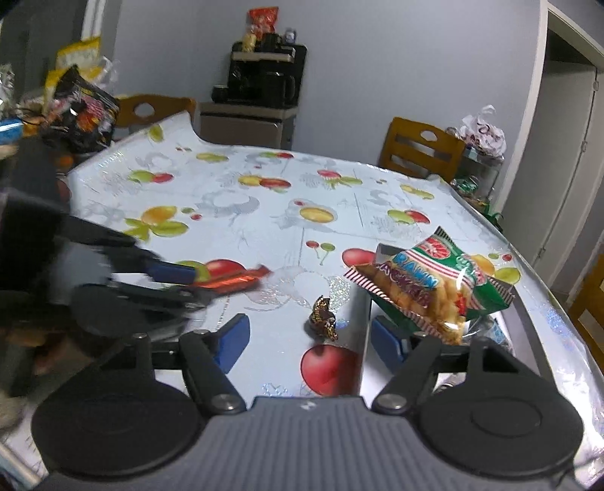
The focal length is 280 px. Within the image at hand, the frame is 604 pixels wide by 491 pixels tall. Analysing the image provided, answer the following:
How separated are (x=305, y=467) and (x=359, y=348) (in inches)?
8.02

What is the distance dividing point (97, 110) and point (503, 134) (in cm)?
173.9

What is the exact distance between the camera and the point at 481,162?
1184mm

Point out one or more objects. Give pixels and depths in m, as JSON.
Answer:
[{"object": "brown-and-gold wrapped candy", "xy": [323, 315], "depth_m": 0.241}, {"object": "green crisp bag", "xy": [438, 280], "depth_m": 0.184}]

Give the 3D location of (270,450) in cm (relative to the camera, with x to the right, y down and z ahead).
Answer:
(-0.7, 3.6, 4.2)

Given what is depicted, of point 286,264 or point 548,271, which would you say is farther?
point 548,271

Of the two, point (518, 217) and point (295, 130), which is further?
point (518, 217)

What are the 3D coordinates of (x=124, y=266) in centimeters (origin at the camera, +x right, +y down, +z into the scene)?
(-14.4, 1.2, 18.8)

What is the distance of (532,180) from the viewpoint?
1908mm

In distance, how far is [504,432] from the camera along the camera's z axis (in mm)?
37

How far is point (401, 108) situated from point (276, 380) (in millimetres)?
1487

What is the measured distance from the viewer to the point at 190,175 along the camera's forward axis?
0.516 meters

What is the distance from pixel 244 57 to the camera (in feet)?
3.733

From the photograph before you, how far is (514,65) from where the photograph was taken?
100.4 centimetres

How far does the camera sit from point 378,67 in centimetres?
120.2

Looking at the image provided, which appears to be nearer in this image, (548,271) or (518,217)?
(548,271)

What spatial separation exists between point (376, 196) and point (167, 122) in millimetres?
543

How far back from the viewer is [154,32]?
2.938 feet
